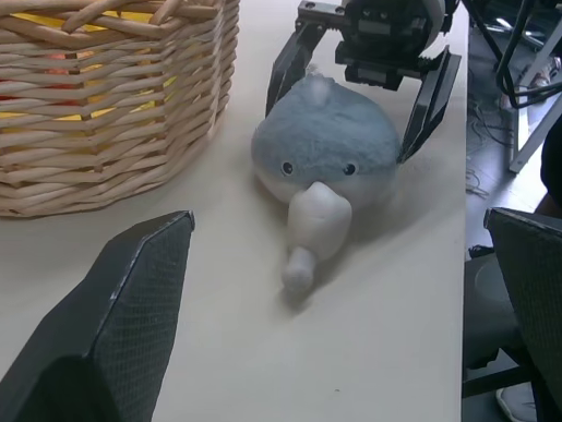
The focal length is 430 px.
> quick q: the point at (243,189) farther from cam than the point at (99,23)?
yes
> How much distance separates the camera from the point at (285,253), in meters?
0.216
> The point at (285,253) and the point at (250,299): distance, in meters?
0.032
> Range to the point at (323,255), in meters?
0.207
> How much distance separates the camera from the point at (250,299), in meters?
0.196
